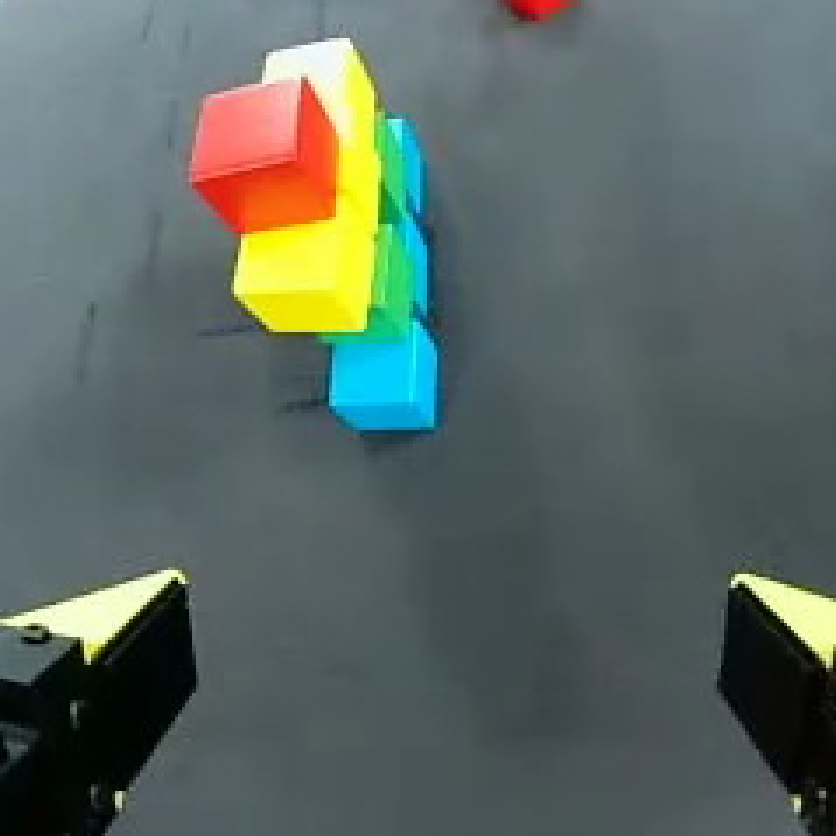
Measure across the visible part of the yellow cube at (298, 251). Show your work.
True size ≈ 3.8 cm
Endpoints: (239, 251), (372, 251)
Size in pixels = 372 - 239 = 133 px
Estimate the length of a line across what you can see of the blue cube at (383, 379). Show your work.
True size ≈ 3.1 cm
Endpoints: (383, 344), (383, 431)
Size in pixels = 431 - 344 = 87 px
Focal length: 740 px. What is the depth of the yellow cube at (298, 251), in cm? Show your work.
Depth = focal length × true size / size in pixels = 740 × 3.8 / 133 = 21.1 cm
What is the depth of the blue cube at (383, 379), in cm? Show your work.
Depth = focal length × true size / size in pixels = 740 × 3.1 / 87 = 26.4 cm
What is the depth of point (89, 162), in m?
0.36
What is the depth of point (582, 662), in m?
0.22
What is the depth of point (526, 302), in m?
0.28
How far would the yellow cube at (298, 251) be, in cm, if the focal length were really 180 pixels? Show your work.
Depth = focal length × true size / size in pixels = 180 × 3.8 / 133 = 5.1 cm
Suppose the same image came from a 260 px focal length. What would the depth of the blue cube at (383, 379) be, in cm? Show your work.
Depth = focal length × true size / size in pixels = 260 × 3.1 / 87 = 9.3 cm
